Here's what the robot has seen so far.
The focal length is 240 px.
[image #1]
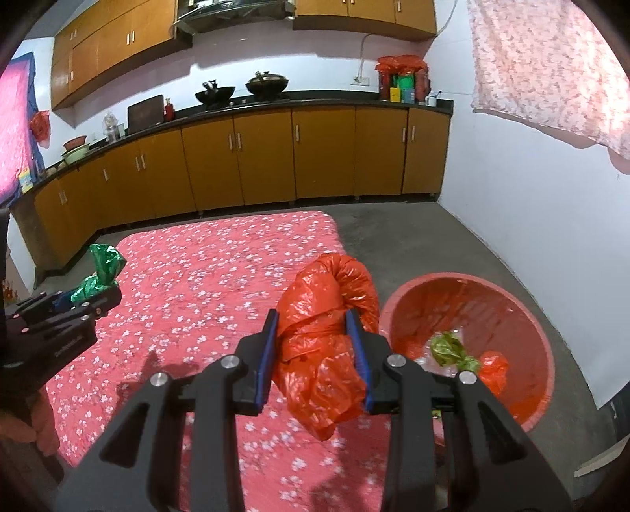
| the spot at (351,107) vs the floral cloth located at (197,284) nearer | the floral cloth located at (197,284) |
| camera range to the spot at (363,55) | 1.51 m |
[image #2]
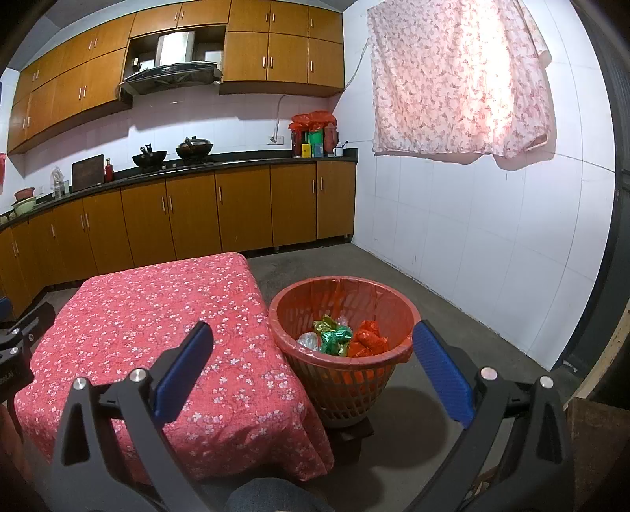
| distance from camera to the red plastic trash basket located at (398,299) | 0.47 m |
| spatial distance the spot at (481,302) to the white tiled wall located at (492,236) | 0.35 m |
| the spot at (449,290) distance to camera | 1.26 m |
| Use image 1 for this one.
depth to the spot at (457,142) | 1.37 m |
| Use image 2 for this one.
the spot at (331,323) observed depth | 0.47 m |
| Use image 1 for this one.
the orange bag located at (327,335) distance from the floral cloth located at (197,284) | 0.32 m |
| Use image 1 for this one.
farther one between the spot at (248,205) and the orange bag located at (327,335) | the spot at (248,205) |
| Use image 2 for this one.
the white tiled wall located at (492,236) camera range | 0.94 m |
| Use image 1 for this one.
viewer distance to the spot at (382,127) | 1.42 m |
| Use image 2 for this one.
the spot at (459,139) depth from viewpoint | 0.96 m |
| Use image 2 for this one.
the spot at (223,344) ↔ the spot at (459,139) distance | 1.30 m |
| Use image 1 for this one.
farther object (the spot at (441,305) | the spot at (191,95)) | the spot at (191,95) |
